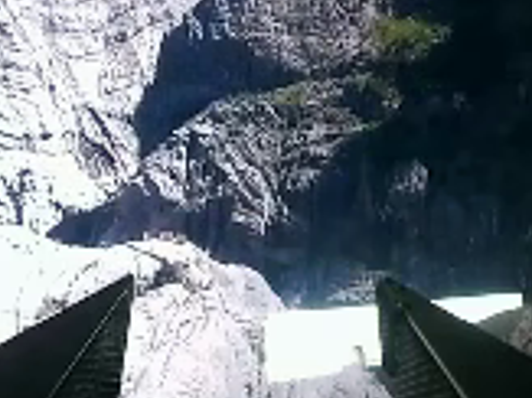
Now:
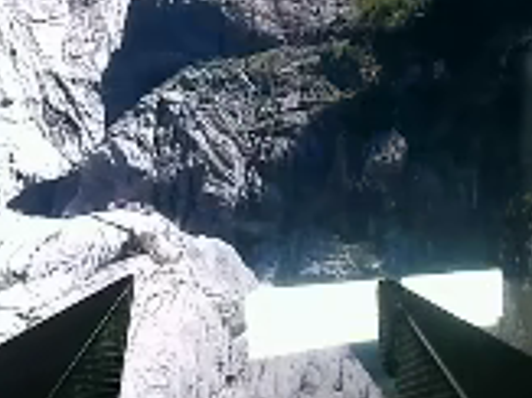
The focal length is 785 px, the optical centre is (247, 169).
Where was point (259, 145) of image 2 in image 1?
[285, 175]
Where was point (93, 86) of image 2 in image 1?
[127, 119]
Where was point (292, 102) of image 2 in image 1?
[317, 134]
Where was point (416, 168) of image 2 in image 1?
[437, 197]
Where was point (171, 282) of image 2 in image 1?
[202, 308]
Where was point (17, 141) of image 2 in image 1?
[56, 174]
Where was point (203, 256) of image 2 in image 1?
[233, 283]
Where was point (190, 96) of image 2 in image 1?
[220, 128]
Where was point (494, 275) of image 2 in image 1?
[514, 300]
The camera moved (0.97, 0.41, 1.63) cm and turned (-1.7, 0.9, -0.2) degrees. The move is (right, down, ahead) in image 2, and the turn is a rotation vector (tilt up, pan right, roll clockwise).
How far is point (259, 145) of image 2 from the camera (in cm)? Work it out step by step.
Match in image 1: (285, 175)
Lens distortion: small
Corrected for the turn = (285, 175) rotated by (1.7, -0.9, 0.2) degrees = (273, 152)
Disparity in x = 273 − 259 = 14 px
Pixels from centre = 273 − 247 = 26 px
Depth = (focal length × move right − pixels from centre × move ahead) / disparity = (785 × 0.97 − 26 × 1.63) / 14 = (761.45 − 42.38) / 14 = 719.07 / 14 = 51.4 cm
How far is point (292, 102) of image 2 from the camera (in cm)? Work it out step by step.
Match in image 1: (317, 134)
Lens distortion: small
Corrected for the turn = (317, 134) rotated by (1.7, -0.9, 0.2) degrees = (305, 111)
Disparity in x = 305 − 292 = 13 px
Pixels from centre = 305 − 247 = 58 px
Depth = (focal length × move right − pixels from centre × move ahead) / disparity = (785 × 0.97 − 58 × 1.63) / 13 = (761.45 − 94.54) / 13 = 666.91 / 13 = 51.3 cm
